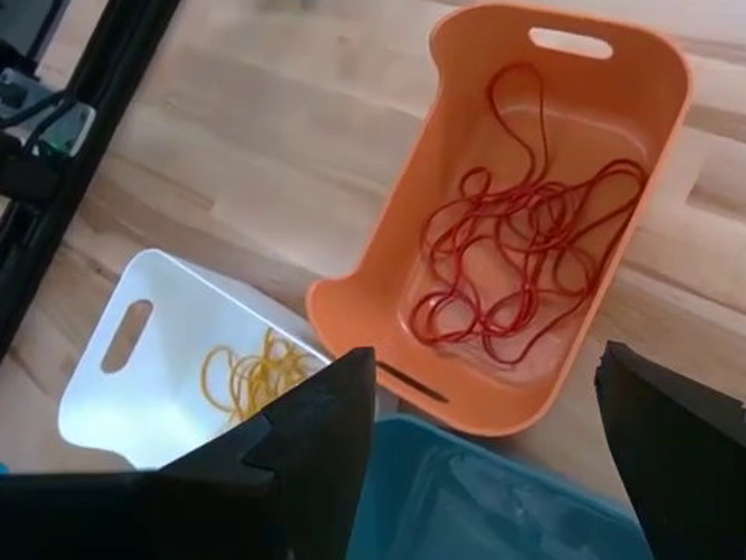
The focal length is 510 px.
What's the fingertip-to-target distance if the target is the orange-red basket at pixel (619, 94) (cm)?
Close to 23.2 cm.
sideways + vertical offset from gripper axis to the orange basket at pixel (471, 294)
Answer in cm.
You'd move 0.5 cm right and 6.6 cm down.
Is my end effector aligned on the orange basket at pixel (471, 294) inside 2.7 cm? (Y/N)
N.
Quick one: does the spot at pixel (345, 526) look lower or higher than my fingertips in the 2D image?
The spot at pixel (345, 526) is lower in the 2D image.
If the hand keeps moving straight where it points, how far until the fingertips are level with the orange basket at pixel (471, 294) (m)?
Still 0.204 m.
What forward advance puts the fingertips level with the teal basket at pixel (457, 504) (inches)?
Around 5.4 in forward.
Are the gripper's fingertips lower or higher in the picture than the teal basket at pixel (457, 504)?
The gripper's fingertips are higher in the picture.
